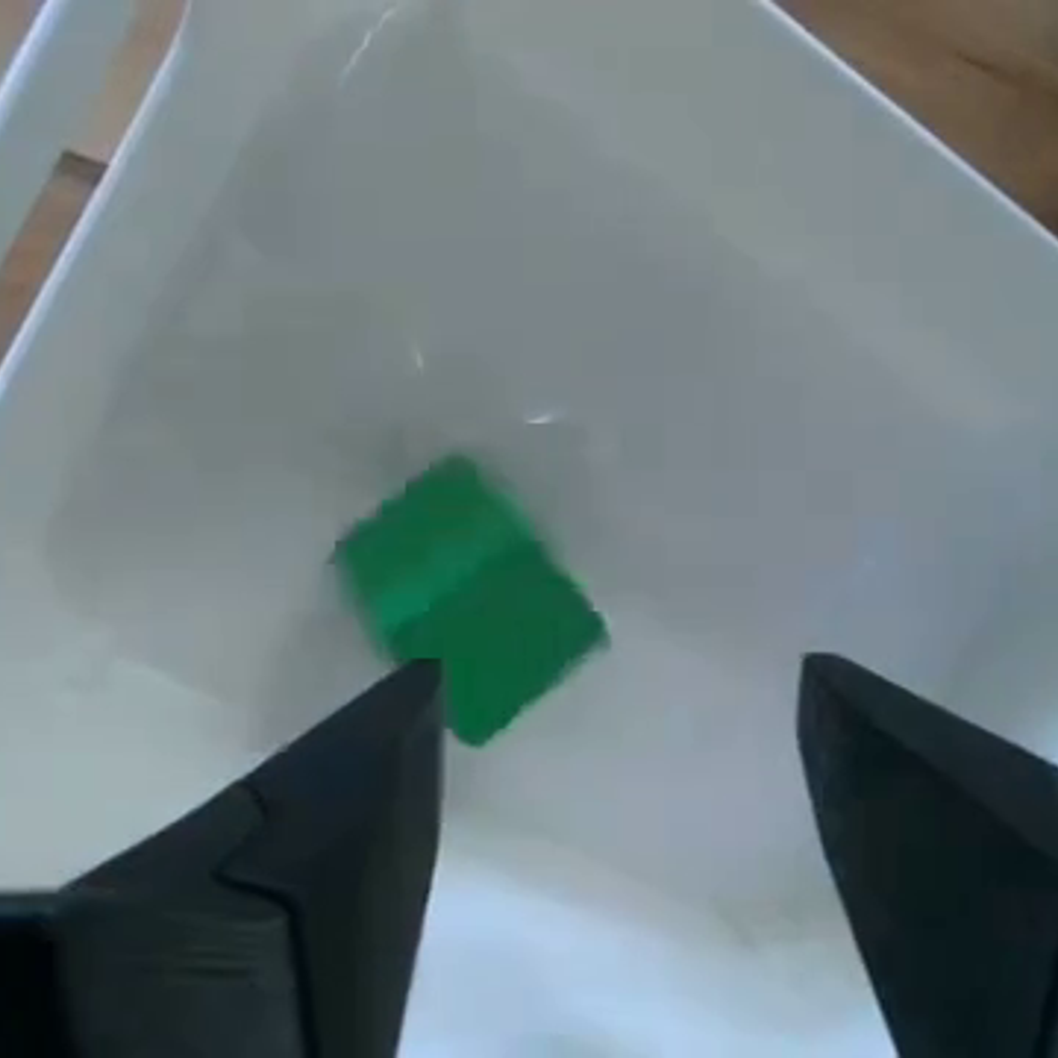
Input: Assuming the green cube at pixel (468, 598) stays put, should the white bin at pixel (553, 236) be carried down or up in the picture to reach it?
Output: Down.
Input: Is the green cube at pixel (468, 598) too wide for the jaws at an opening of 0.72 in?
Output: Yep.
